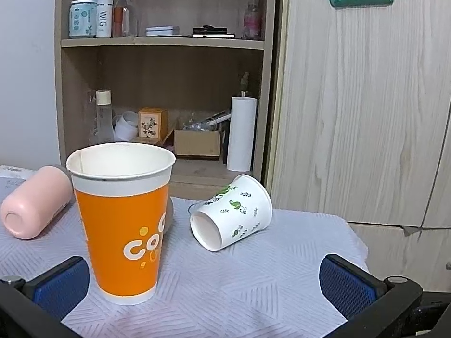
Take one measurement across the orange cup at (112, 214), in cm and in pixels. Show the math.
Physical size ≈ 14.2 cm
Endpoints: (101, 293), (123, 142)
Size in the image = √((123 - 101)² + (293 - 142)²) = 153 px
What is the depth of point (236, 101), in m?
0.813
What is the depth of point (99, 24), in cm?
76.1
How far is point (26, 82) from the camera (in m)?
1.151
